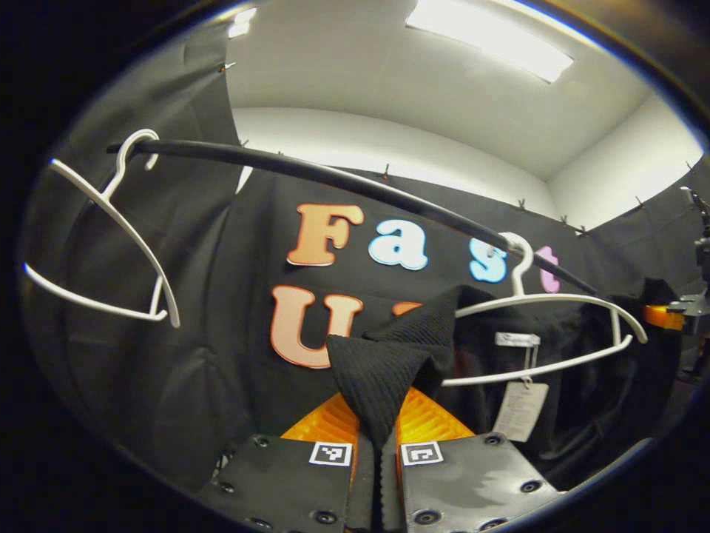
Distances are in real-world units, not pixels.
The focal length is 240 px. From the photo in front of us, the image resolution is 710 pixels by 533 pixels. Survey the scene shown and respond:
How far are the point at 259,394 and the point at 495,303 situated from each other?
85.5cm

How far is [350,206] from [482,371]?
89.3 centimetres

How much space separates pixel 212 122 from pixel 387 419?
100.5 centimetres

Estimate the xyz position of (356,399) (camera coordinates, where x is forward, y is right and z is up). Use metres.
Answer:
(0.089, -0.001, -0.066)

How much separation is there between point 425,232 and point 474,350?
828mm

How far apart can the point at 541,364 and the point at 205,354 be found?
1.013 m

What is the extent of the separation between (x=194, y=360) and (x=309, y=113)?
6.960ft

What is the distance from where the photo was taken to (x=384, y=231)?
0.942 meters

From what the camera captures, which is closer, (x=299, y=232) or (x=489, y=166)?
(x=299, y=232)

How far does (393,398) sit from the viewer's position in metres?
0.091

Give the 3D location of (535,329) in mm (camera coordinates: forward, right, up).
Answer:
(185, 186, -75)

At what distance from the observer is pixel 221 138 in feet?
2.341

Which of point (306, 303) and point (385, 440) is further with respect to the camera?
point (306, 303)

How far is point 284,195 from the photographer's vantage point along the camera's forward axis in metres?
0.993

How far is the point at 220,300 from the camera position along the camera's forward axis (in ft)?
2.756

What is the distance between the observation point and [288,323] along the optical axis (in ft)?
2.530

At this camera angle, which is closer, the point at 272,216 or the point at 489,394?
the point at 489,394

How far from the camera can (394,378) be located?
9.9cm

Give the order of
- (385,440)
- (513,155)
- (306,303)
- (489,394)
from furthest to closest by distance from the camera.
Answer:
(513,155) → (306,303) → (489,394) → (385,440)

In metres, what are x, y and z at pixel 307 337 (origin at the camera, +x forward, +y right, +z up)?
(0.757, -0.165, -0.272)

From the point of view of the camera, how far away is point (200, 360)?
2.330ft

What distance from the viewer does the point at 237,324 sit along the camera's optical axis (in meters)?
0.828

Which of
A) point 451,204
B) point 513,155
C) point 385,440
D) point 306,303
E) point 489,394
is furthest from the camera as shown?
point 513,155
